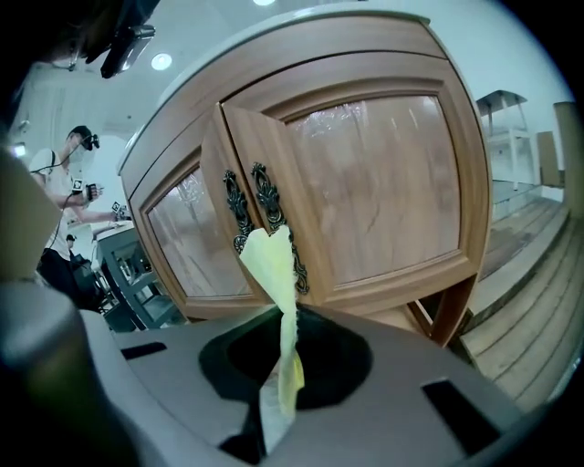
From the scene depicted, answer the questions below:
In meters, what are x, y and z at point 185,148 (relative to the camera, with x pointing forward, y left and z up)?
(0.122, 0.124, 0.102)

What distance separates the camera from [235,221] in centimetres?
13.9

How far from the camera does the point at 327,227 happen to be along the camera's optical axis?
12.9 centimetres

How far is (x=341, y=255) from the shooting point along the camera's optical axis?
0.447 ft

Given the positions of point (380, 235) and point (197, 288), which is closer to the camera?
point (380, 235)

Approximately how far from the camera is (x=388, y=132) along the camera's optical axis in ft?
0.291

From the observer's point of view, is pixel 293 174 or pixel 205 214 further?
pixel 205 214

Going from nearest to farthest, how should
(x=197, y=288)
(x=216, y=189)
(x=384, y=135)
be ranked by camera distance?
(x=384, y=135) < (x=216, y=189) < (x=197, y=288)

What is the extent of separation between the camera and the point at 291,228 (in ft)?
0.423

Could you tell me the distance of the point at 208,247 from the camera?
0.169 meters

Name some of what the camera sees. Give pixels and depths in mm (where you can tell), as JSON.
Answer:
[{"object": "yellow cloth", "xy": [274, 275], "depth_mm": 88}, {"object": "person", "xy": [78, 182]}, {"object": "wooden cabinet", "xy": [382, 192], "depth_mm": 109}]

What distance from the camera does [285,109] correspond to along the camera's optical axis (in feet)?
0.314

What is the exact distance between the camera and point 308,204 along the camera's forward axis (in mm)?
123

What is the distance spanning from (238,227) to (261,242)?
0.060 m

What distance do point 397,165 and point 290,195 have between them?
0.333ft

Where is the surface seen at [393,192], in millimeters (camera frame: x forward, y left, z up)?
(107, -93, 39)

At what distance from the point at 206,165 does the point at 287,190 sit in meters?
0.096

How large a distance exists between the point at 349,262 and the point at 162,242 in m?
0.291
